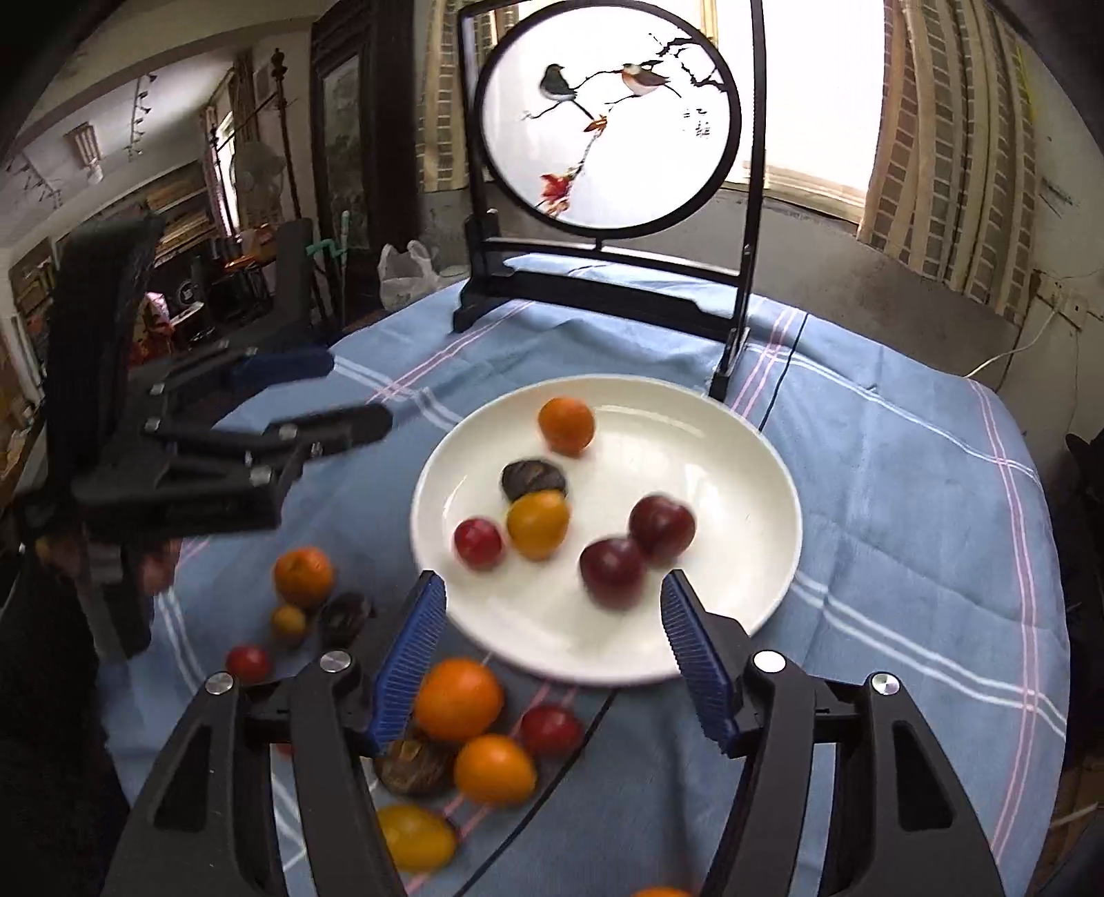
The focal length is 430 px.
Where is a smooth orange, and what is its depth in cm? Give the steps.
Position in the image: (565, 419)
Opposite edges: (545, 403), (587, 445)
Size in the image = √((587 - 545)² + (445 - 403)²) = 59 px
Physical size ≈ 4.4 cm
Distance from the camera = focal length × physical size / size in the image = 430 × 4.4 / 59 = 32.1 cm
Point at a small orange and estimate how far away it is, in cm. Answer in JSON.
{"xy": [496, 773], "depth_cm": 15.1}
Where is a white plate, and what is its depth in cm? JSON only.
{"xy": [661, 437], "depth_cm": 33.2}
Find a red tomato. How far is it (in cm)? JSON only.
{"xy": [550, 730], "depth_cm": 16.9}
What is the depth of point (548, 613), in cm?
23.4
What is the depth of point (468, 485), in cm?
30.3
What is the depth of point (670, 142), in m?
0.316
